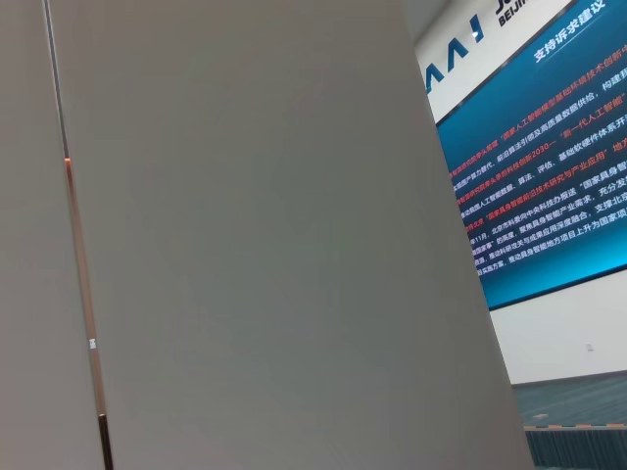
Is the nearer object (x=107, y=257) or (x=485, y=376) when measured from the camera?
(x=107, y=257)

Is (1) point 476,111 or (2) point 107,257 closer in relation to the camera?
(2) point 107,257

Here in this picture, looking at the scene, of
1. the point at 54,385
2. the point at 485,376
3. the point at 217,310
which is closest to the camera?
the point at 54,385

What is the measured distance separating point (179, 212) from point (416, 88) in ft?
1.10

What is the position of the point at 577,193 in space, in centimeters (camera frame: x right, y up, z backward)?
(211.3, 35.1, -491.6)

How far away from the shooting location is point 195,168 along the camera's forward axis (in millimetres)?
543

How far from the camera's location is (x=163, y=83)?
21.84 inches

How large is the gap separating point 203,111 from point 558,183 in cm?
497.0

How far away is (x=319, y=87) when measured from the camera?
0.64 m

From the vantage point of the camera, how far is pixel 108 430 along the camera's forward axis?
44.2 cm

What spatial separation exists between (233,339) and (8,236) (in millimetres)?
193

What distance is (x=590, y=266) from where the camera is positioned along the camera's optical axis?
4.84 meters

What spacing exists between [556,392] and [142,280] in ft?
14.93

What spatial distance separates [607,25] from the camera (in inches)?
177.66

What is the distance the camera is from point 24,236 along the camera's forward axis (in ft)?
1.51

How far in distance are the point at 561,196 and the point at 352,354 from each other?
4923 millimetres

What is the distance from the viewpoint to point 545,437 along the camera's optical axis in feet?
8.99

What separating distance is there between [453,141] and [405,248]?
18.074ft

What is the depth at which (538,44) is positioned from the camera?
5025 mm

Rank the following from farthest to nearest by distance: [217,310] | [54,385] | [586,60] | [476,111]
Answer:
1. [476,111]
2. [586,60]
3. [217,310]
4. [54,385]

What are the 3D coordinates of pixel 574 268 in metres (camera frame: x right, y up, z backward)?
(2.109, -0.272, -4.964)

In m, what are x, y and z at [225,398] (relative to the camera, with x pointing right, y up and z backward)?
(-0.078, -0.133, -0.490)

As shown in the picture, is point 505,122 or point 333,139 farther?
point 505,122
